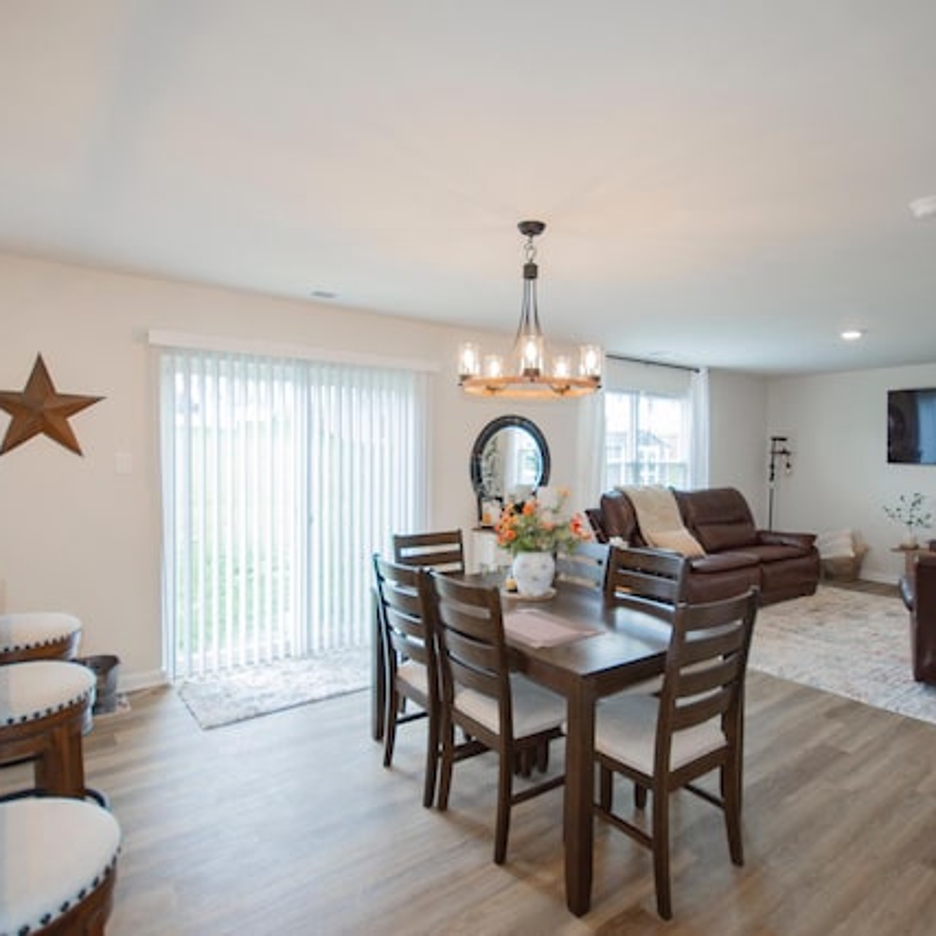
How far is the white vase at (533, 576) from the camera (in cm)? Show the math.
Opposite edges: (533, 552), (533, 599)
Physical size: about 22.0 cm
Size in pixels = 599 - 552 = 47 px
Focal length: about 620 px
Distance = focal length * physical size / size in pixels = 620 * 22.0 / 47 = 290.2 cm
